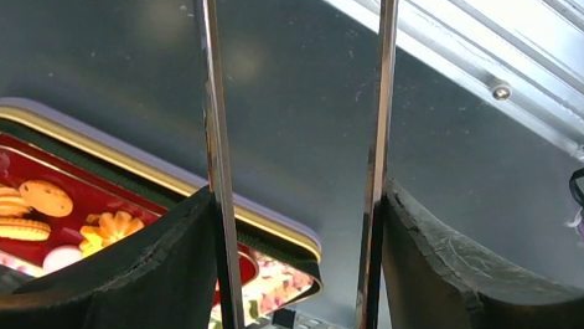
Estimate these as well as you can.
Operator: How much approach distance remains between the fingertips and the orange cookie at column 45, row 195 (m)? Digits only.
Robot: 0.130
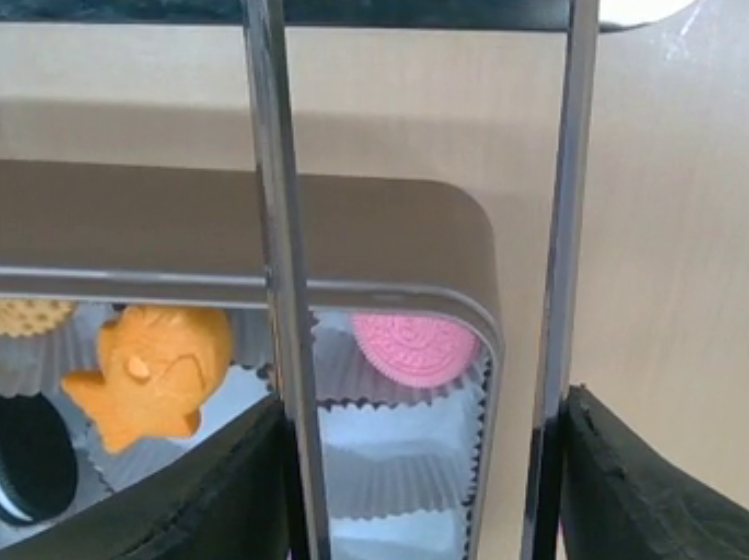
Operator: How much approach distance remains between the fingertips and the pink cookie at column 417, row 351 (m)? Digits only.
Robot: 0.073
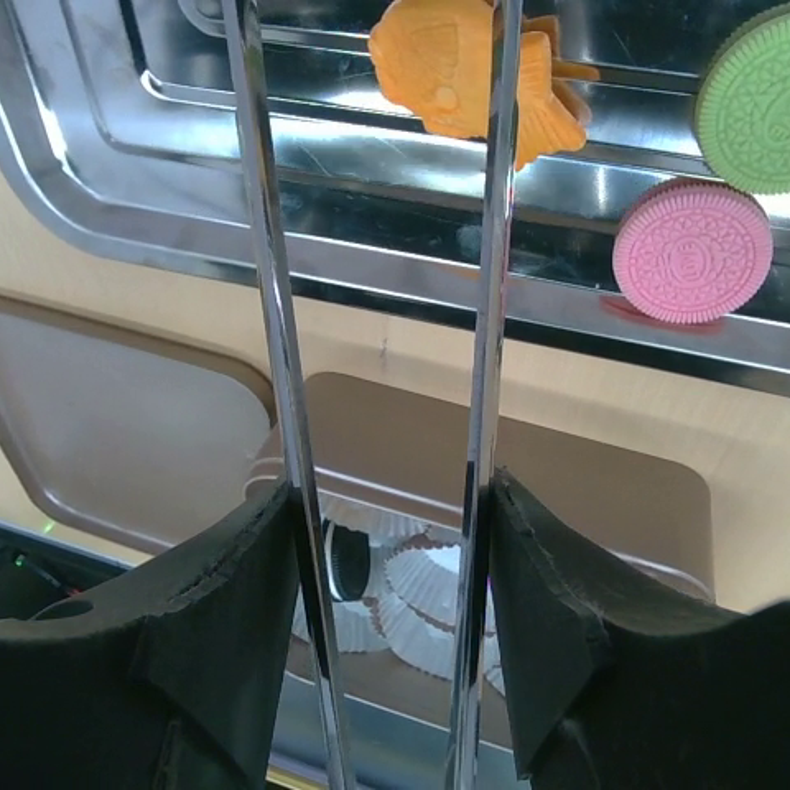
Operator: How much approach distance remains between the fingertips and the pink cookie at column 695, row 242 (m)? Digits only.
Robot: 0.074
